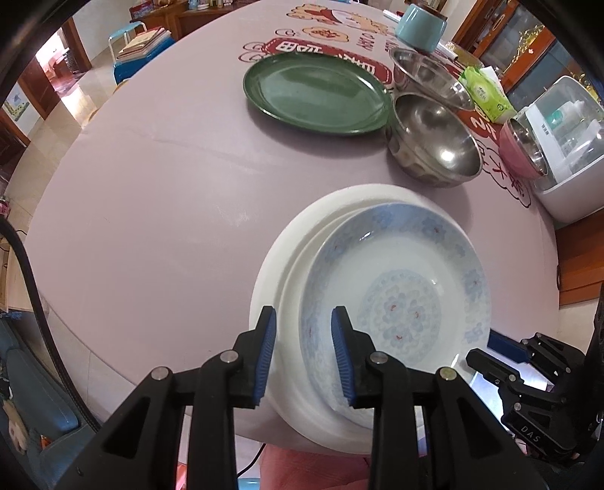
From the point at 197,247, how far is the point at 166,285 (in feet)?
0.13

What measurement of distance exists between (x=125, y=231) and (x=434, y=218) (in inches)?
10.52

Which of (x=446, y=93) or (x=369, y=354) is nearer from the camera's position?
(x=369, y=354)

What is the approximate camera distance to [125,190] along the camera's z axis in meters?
0.17

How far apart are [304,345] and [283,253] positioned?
0.196ft

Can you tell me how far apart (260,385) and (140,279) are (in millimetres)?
149

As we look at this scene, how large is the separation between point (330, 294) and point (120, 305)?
172mm

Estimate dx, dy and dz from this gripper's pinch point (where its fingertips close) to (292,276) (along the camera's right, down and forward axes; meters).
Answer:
(-0.005, -0.022, 0.015)

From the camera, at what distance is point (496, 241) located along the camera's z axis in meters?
0.22

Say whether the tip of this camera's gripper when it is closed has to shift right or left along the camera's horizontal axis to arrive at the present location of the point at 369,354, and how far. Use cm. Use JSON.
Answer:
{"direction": "right", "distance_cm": 2.4}

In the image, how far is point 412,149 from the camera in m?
0.17

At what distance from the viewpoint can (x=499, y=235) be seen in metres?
0.22

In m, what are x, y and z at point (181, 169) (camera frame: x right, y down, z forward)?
(-0.109, -0.079, 0.183)

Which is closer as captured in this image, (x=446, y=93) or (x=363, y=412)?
(x=363, y=412)

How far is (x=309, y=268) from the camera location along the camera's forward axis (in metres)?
0.14

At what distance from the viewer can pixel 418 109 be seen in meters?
0.19

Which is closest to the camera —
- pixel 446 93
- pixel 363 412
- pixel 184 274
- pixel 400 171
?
pixel 363 412

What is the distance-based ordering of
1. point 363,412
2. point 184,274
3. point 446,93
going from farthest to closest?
point 446,93, point 184,274, point 363,412

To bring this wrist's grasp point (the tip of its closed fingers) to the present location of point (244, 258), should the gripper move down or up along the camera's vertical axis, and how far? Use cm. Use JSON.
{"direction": "up", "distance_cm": 3.3}

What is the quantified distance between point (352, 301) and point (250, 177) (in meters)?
0.13

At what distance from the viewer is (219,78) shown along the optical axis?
0.22 metres

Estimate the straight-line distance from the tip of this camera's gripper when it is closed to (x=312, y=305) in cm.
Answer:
1.7

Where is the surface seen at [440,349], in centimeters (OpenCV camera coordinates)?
(11.7, 7.8, 15.9)

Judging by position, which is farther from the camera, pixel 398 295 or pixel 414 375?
pixel 398 295

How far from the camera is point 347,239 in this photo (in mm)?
160

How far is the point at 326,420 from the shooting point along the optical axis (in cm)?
12.4

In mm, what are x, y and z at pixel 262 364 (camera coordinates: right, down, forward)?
(-14, 40, 78)
